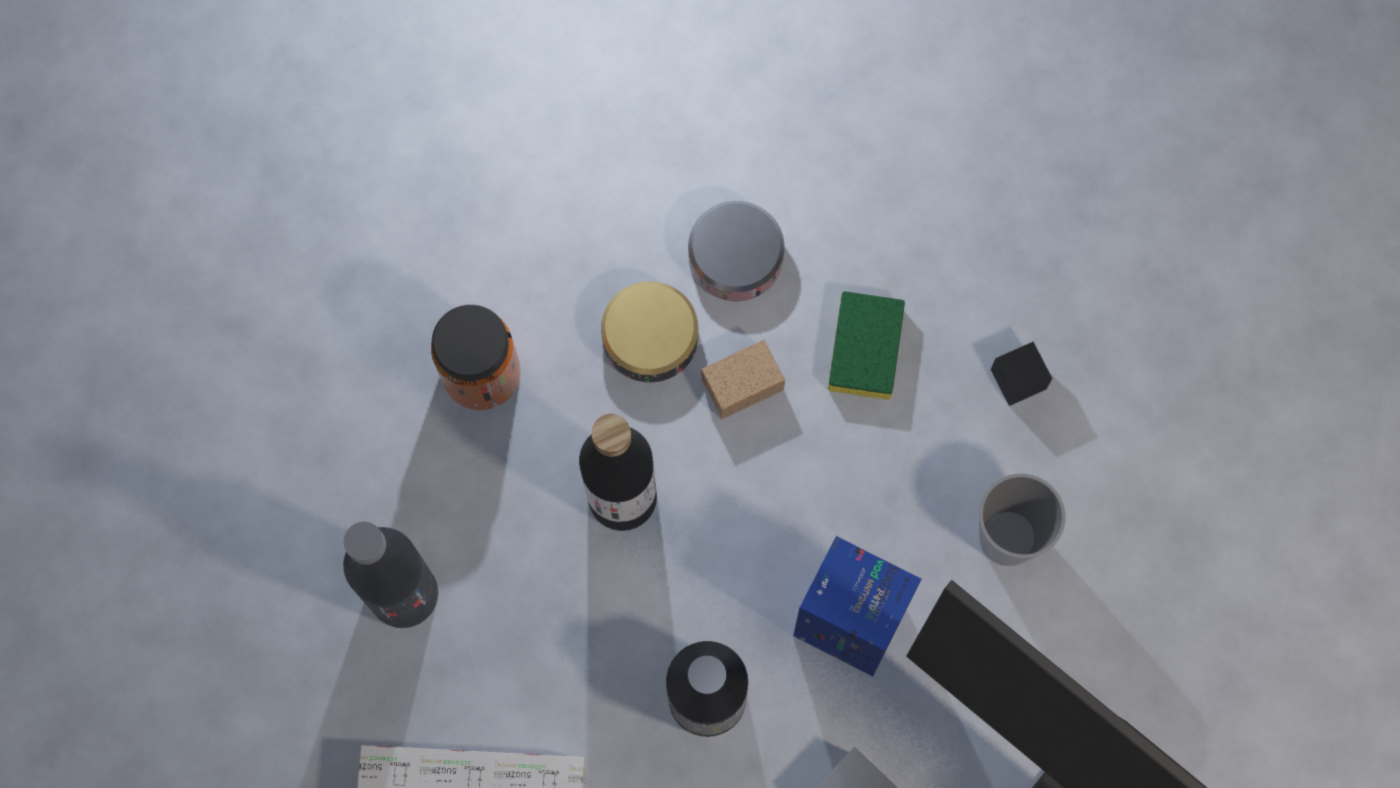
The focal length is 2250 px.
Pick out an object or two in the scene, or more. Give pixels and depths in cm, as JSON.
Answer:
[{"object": "bottle", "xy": [618, 474], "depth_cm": 178.7}, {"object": "can", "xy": [736, 250], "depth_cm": 197.6}]

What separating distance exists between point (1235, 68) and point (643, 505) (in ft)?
2.25

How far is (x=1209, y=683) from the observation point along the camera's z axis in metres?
1.91

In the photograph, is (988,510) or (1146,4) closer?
(988,510)

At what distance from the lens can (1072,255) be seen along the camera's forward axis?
6.593ft

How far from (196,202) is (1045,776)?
902mm

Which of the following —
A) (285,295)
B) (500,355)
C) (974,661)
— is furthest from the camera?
(285,295)

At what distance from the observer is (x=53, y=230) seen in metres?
2.02

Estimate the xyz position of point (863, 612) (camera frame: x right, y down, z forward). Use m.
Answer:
(0.129, 0.173, 1.781)

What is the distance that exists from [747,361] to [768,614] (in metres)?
0.22

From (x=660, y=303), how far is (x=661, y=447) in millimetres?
126

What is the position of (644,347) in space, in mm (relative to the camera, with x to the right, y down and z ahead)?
(-48, -40, 1953)

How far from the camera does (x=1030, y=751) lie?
5.877 ft

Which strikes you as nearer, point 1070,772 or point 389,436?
point 1070,772

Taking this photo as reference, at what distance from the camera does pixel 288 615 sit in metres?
1.93

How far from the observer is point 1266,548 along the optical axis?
76.38 inches

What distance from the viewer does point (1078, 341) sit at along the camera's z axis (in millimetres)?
1989

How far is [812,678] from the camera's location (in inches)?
75.32
